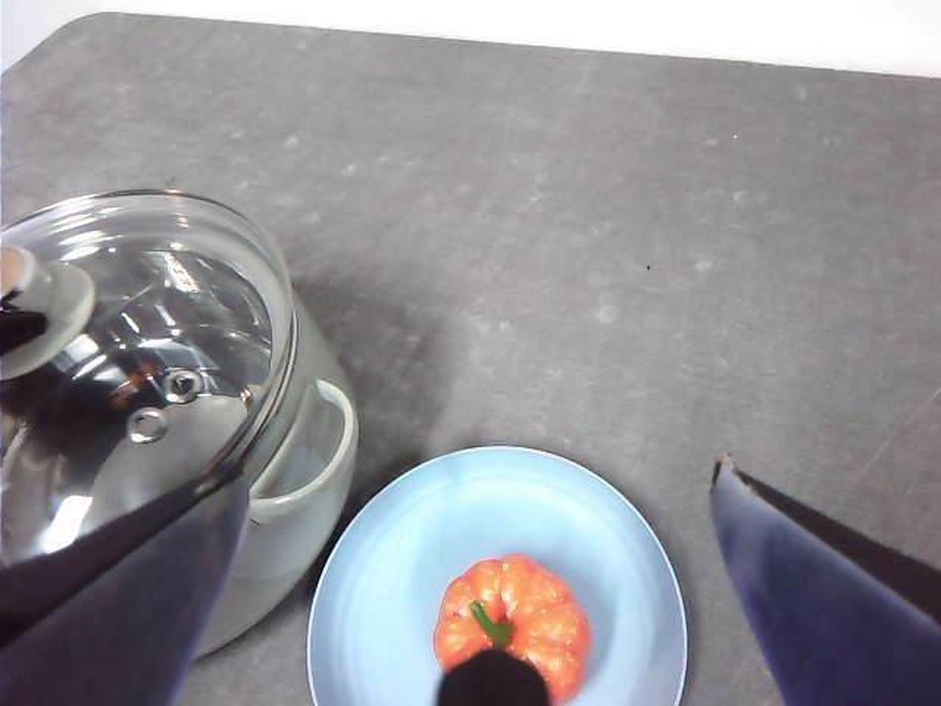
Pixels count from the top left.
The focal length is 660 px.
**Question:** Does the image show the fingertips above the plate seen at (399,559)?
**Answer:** yes

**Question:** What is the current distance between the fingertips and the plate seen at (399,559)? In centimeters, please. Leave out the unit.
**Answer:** 28.3

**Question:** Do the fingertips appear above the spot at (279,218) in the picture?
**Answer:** no

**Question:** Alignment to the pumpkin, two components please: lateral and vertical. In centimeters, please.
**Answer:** 1.6 to the right; 16.2 down

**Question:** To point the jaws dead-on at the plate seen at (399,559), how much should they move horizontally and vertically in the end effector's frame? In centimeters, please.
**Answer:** 4.9 to the left; 18.6 down

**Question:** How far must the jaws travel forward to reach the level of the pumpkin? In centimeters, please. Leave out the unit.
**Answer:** 13.4

